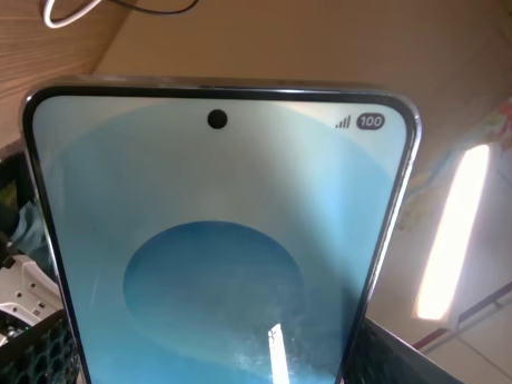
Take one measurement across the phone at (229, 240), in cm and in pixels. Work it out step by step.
Real size ≈ 7.3 cm
Opposite edges: (50, 240), (386, 240)
Apparent size = 386 - 50 = 336 px
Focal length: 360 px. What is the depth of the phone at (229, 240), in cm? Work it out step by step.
Distance = focal length * real size / apparent size = 360 * 7.3 / 336 = 7.8 cm
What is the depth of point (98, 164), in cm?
7.1
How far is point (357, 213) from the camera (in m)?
0.074
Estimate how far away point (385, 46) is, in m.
0.770
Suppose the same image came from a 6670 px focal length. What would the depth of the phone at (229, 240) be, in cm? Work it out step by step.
Distance = focal length * real size / apparent size = 6670 * 7.3 / 336 = 144.9 cm
